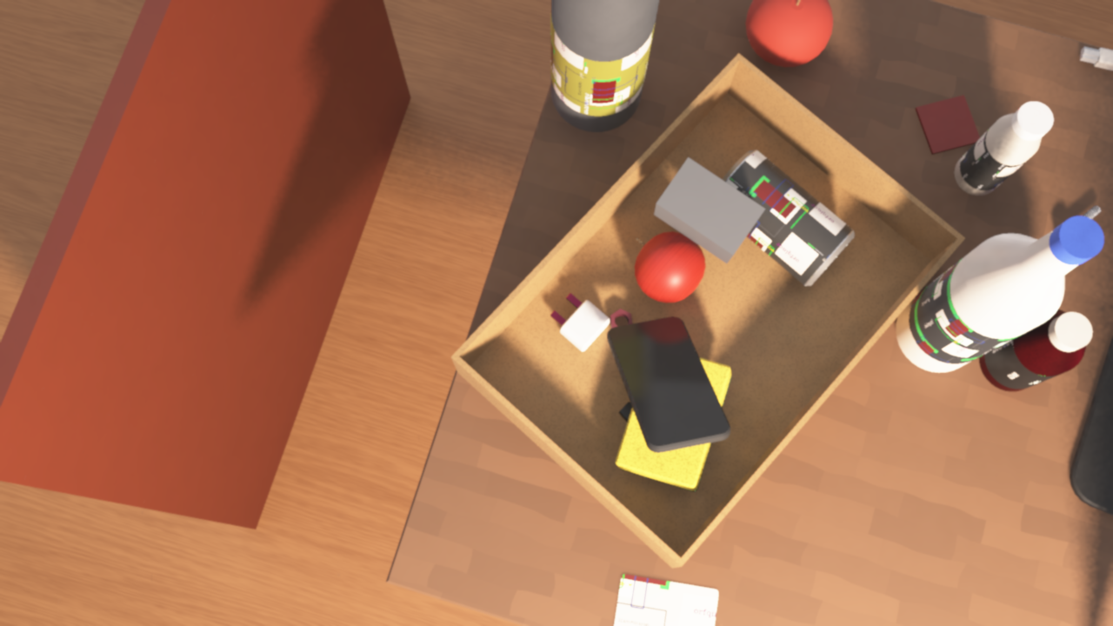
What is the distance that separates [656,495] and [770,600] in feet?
0.442

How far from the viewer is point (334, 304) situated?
1.772 meters

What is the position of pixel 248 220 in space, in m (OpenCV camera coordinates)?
(-0.341, -0.103, 1.291)

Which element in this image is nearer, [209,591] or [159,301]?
[159,301]

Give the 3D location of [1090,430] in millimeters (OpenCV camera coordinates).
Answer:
(480, 106, 1048)

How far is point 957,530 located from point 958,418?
10.1 cm

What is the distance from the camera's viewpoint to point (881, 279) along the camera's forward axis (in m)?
1.086

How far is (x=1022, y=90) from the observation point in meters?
1.133

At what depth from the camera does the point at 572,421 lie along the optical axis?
105.4cm

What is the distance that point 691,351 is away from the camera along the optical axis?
101.0 centimetres

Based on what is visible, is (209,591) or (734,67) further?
(209,591)

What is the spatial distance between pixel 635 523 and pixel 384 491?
2.721 feet

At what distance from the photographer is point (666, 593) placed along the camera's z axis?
3.353 feet

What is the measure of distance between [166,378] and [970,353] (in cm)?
77.7

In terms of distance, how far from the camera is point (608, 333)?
103.1 centimetres

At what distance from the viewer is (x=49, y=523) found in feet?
5.607

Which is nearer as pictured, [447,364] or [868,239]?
[868,239]
